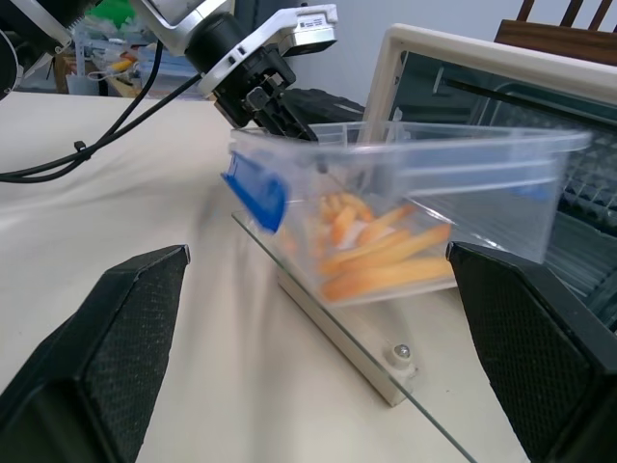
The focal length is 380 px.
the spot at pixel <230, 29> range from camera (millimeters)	281
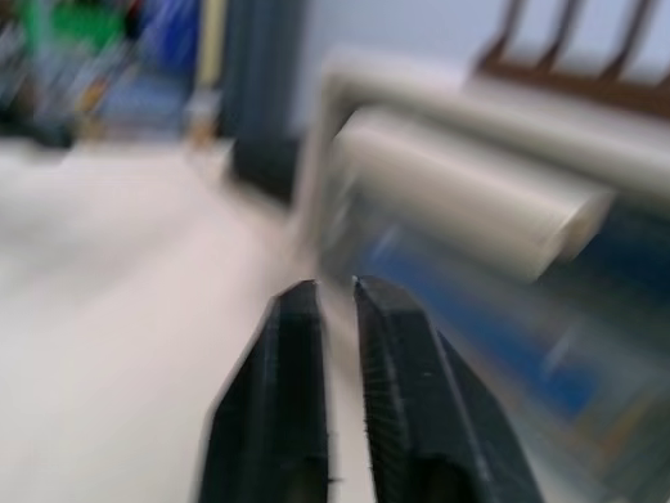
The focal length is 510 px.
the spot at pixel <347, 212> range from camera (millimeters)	352
